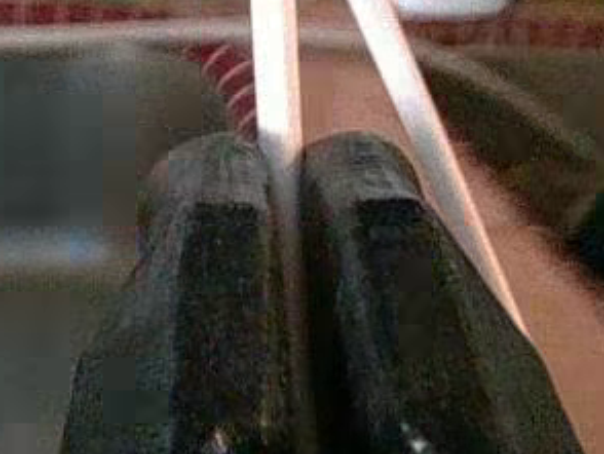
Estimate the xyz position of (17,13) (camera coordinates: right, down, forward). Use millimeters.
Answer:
(-141, -106, 387)

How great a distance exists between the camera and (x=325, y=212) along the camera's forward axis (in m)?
0.078

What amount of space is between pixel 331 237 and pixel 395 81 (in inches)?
2.22

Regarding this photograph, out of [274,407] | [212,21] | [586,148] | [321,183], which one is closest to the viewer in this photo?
[274,407]

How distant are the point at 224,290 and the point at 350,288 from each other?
0.010 m

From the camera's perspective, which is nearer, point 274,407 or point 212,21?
point 274,407

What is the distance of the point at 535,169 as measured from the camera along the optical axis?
48.1 cm

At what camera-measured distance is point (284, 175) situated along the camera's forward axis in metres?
0.091

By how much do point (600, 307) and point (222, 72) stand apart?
189 millimetres

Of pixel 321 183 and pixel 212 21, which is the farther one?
pixel 212 21

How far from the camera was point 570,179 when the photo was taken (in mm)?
485

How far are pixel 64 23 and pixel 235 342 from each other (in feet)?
1.190

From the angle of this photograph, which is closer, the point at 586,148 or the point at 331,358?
the point at 331,358

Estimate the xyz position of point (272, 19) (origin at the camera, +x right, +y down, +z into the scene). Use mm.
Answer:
(-4, -26, 100)

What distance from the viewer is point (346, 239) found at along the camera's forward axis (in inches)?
2.85

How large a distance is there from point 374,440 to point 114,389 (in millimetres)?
19

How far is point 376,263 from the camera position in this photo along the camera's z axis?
0.069 metres

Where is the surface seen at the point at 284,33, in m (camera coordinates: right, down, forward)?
(-0.002, -0.024, 0.100)

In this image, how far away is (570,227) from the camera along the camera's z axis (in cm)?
47.8

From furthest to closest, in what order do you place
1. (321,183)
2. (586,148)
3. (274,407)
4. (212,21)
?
(586,148)
(212,21)
(321,183)
(274,407)

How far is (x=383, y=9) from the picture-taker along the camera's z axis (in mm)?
131

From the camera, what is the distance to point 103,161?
41.2 cm
